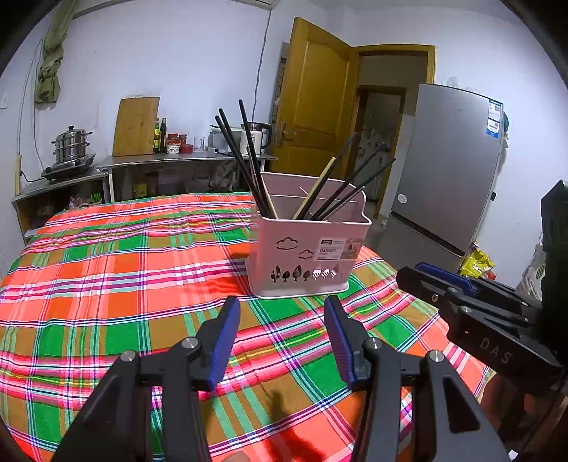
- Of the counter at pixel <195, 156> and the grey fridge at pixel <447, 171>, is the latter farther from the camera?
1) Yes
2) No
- 2)
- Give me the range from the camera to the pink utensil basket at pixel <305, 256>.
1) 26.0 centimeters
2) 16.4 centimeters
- 1)
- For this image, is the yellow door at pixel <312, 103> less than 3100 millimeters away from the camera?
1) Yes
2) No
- 1)
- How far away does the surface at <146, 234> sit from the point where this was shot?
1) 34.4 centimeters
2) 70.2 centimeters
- 1)
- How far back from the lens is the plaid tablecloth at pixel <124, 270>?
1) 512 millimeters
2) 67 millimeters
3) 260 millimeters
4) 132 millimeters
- 3)
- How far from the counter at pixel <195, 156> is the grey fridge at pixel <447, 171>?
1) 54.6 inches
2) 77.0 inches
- 1)
